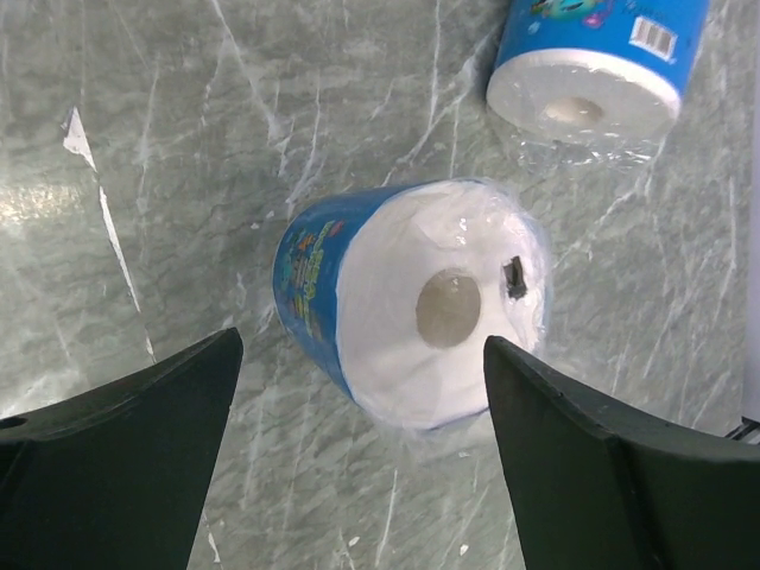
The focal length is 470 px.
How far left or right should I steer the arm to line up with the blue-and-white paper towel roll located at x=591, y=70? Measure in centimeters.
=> 11.3cm right
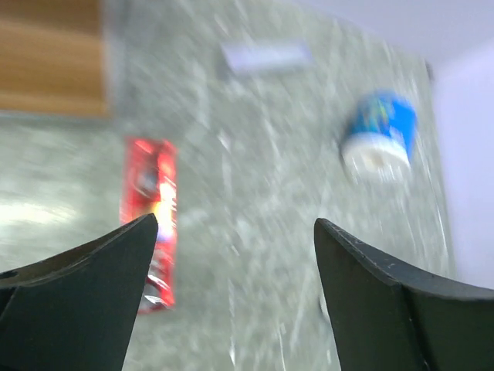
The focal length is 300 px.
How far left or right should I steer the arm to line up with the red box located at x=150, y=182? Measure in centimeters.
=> 10.8cm left
